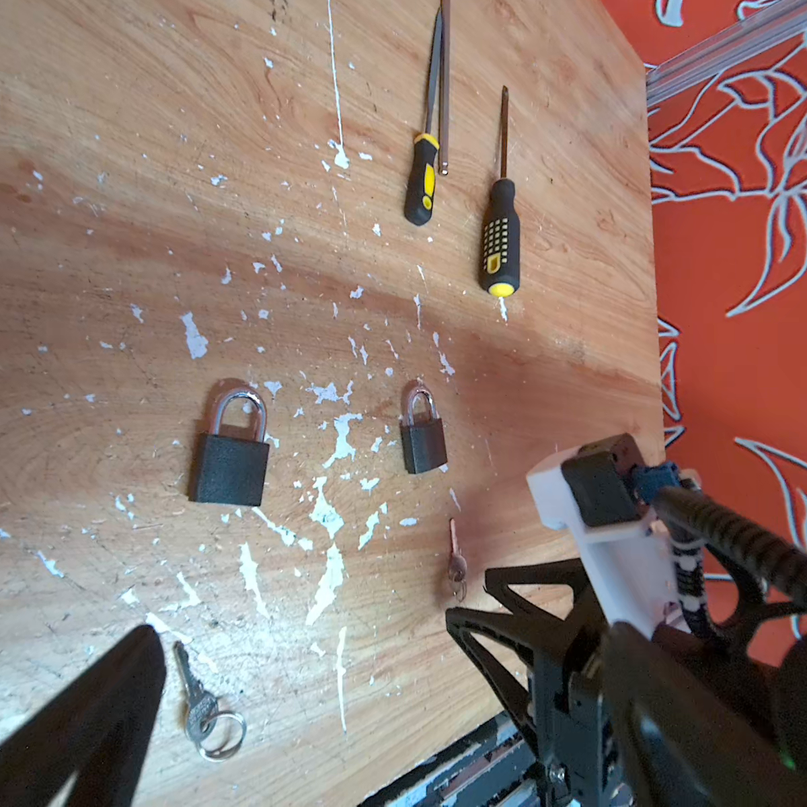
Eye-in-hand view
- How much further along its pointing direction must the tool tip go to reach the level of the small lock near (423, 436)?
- About 18.4 cm
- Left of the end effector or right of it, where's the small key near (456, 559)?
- Right
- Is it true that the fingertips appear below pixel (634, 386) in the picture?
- Yes
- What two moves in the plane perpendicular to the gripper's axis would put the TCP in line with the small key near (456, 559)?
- Right 5.7 cm and down 15.4 cm
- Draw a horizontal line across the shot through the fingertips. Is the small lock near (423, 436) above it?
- Yes
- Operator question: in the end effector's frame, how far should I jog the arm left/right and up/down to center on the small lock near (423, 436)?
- Right 3.1 cm and down 6.7 cm
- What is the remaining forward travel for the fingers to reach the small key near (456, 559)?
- About 17.1 cm
